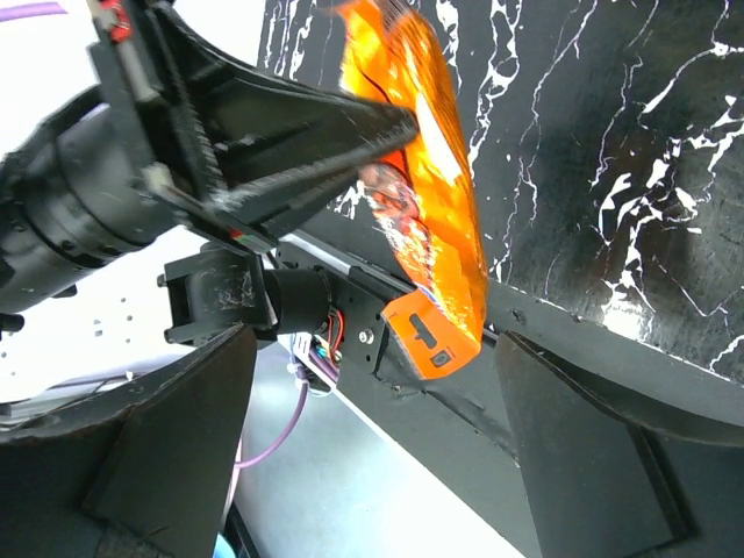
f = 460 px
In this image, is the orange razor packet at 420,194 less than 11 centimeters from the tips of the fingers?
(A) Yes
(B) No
(A)
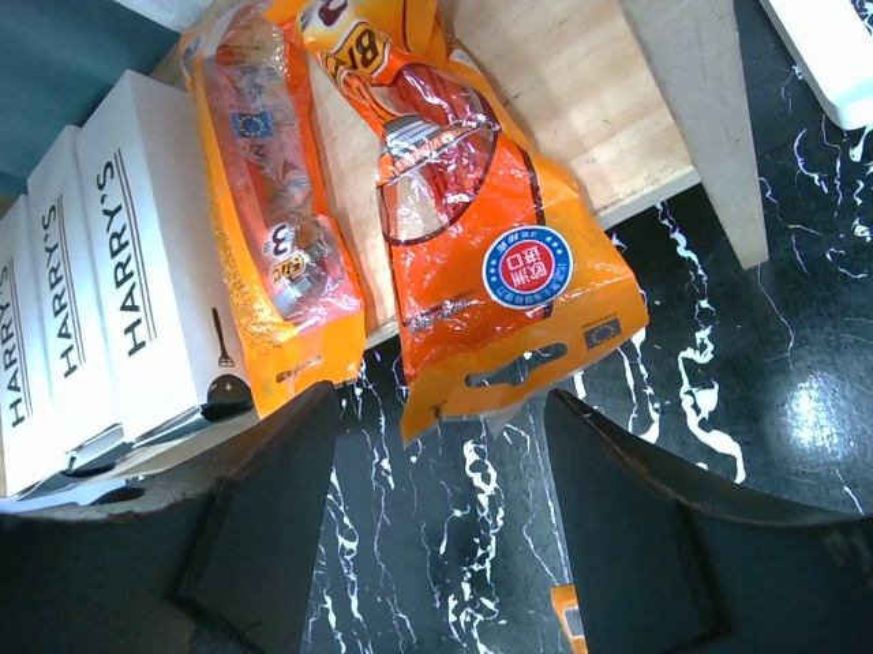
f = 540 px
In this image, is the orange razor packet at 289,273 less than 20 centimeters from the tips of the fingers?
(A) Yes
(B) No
(A)
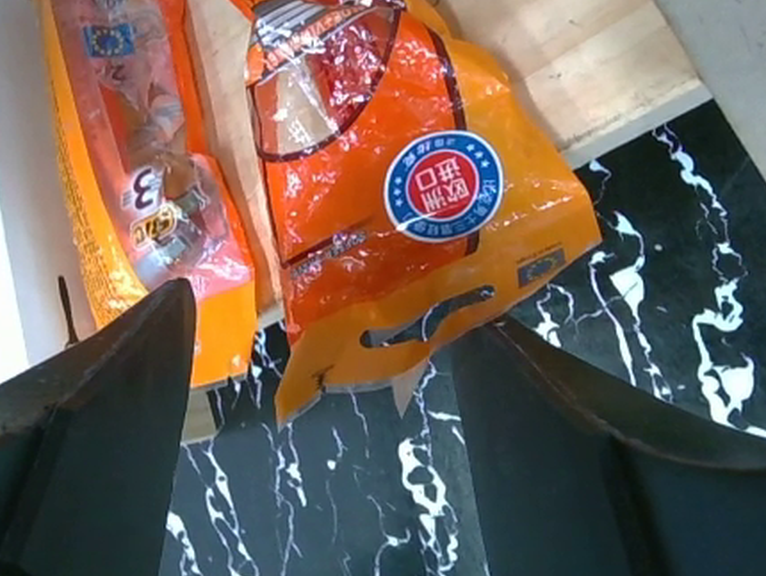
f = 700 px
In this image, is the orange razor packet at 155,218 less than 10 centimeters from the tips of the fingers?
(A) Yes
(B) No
(A)
